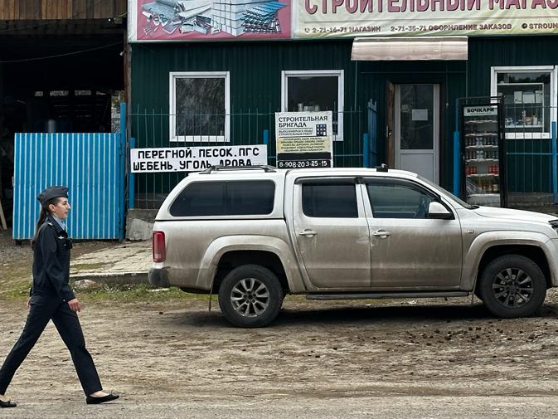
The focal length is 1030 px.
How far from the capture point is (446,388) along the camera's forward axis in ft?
30.2

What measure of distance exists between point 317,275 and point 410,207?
136cm

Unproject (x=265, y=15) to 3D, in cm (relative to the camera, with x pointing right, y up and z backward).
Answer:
(-26, 380, -2005)

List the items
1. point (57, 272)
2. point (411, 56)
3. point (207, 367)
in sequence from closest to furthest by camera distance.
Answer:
point (57, 272) < point (207, 367) < point (411, 56)

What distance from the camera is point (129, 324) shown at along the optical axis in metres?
13.2

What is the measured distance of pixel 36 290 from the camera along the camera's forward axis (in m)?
8.55

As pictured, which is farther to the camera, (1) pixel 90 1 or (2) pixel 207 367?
(1) pixel 90 1

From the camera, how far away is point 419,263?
1218 cm

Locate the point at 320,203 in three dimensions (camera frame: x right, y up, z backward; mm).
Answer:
(498, 71, -12411)

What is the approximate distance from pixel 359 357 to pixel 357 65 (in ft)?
34.1

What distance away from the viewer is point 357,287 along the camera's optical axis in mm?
12282

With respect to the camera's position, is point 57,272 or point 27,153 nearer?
point 57,272

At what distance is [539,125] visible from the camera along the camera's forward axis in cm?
1984

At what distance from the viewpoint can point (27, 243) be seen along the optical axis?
68.4 feet

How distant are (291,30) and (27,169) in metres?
5.89

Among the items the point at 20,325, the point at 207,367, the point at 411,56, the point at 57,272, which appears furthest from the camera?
the point at 411,56

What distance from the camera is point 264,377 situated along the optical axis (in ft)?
32.5

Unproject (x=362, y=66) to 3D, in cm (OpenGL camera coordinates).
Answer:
(165, 280, -2019)

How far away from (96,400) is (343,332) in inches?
165

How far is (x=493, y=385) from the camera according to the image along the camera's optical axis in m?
9.28

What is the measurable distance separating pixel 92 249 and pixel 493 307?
958cm

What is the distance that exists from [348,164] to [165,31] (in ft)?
14.7

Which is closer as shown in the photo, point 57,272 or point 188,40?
point 57,272
